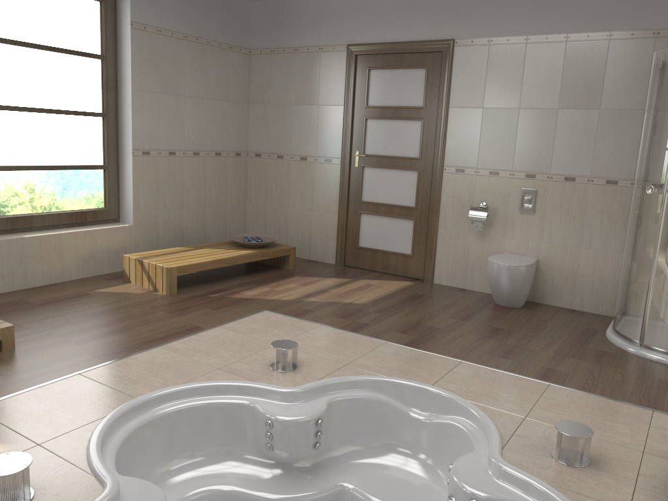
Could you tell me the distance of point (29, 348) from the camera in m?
3.25

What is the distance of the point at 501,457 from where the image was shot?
7.67 feet

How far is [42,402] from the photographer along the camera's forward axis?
2.63 m

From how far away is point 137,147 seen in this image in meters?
5.10

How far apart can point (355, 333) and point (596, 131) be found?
2.43 metres

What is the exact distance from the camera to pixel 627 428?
2.69 m

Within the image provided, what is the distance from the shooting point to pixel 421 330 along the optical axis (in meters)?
3.94

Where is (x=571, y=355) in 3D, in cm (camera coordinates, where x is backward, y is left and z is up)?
(-360, -148, -66)

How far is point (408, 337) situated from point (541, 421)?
1202 mm

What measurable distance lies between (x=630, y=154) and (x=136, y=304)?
3.80 metres

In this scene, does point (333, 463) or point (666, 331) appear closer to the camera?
point (333, 463)

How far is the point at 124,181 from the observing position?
16.9 feet

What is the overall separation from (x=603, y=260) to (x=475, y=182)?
3.93 feet

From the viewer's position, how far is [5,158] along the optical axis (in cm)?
435

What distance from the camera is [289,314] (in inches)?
163

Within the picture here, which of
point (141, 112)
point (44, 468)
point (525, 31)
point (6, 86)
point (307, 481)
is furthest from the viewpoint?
point (141, 112)

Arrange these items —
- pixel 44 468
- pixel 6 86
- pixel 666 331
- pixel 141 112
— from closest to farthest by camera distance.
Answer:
pixel 44 468
pixel 666 331
pixel 6 86
pixel 141 112

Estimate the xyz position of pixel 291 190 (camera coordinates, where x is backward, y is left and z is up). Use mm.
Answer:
(-6049, 440, 631)

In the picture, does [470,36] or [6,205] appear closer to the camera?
[6,205]

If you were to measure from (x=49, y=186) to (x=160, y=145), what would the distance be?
1.05 metres

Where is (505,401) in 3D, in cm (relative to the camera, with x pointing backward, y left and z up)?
(-290, -86, -76)

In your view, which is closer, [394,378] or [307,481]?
[307,481]

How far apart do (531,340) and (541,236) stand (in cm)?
120
